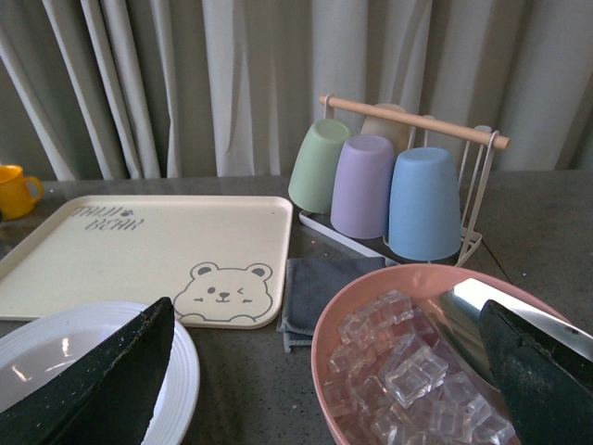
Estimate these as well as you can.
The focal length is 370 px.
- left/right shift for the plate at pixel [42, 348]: Left 25.0 centimetres
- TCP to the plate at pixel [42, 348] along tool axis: 16.6 centimetres
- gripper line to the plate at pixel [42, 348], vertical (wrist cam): Down 20.3 centimetres
